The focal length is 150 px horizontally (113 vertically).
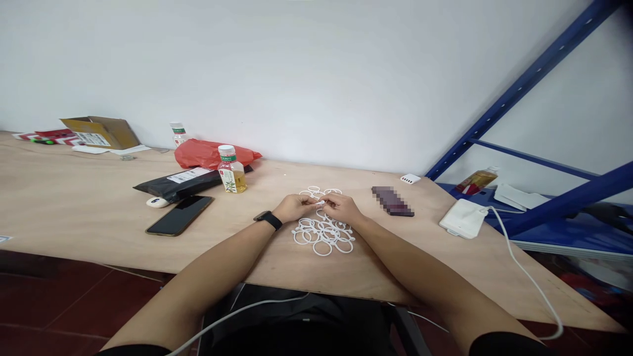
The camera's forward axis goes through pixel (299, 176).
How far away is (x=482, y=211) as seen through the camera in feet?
1.404

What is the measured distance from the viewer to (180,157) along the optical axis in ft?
1.906

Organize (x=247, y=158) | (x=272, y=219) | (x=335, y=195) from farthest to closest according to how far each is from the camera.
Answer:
1. (x=247, y=158)
2. (x=335, y=195)
3. (x=272, y=219)

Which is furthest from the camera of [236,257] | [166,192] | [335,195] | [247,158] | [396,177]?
[396,177]

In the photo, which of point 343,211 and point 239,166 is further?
point 239,166

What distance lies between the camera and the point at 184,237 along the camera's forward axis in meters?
0.353

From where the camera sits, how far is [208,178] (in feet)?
1.684

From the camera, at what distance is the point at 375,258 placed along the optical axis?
1.127 ft

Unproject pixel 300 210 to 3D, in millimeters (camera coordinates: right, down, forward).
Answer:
(2, 110, 374)

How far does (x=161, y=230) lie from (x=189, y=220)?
57 millimetres

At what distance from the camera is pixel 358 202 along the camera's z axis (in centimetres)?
55.0

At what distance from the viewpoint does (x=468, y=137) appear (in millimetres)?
618

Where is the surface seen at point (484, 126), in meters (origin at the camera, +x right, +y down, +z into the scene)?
(0.703, -0.251, 0.581)

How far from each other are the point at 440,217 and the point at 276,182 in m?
0.572

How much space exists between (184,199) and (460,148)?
108.5 centimetres

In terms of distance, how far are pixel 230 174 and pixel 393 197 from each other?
21.50 inches

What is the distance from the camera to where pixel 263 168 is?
678mm

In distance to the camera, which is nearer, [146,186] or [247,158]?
[146,186]

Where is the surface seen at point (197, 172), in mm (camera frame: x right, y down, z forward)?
(-371, -20, 556)

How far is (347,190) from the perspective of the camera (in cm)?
60.4

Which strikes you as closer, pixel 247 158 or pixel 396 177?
pixel 247 158

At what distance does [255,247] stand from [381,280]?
0.264 m

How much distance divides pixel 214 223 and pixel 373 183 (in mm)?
607
